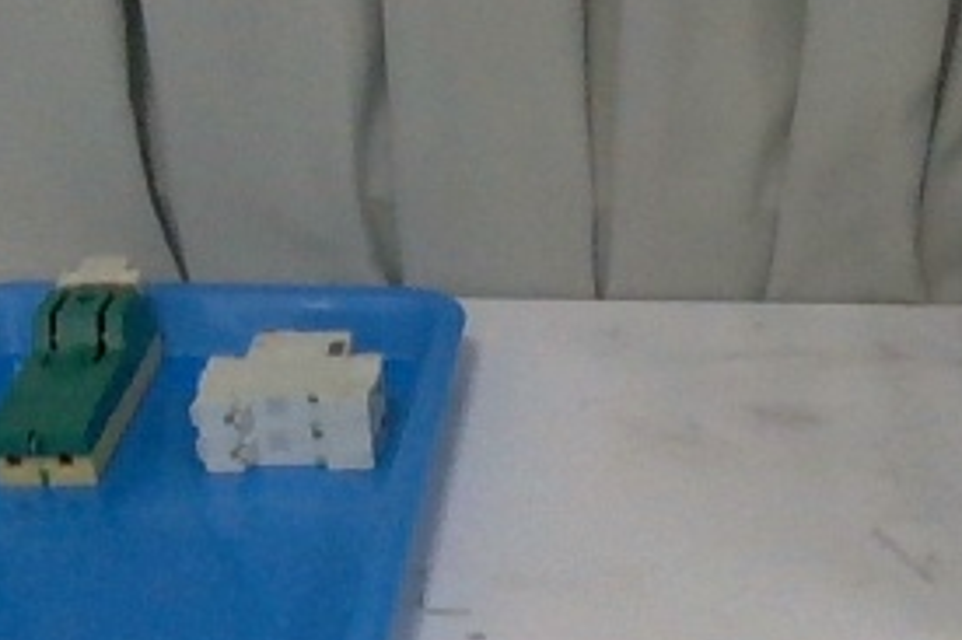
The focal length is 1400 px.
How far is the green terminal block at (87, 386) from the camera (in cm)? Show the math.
True size ≈ 5.1 cm
Edges: (30, 361), (136, 408)
Size in the image = √((136 - 30)² + (408 - 361)²) = 116 px
Distance from the camera = focal length × true size / size in the image = 1400 × 5.1 / 116 = 61.6 cm
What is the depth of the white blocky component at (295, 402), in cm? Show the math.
True size ≈ 8.0 cm
Edges: (194, 402), (383, 402)
Size in the image = 383 - 194 = 189 px
Distance from the camera = focal length × true size / size in the image = 1400 × 8.0 / 189 = 59.3 cm
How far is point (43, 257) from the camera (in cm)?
74.3
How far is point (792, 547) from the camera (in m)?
0.57
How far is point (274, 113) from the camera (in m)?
0.69
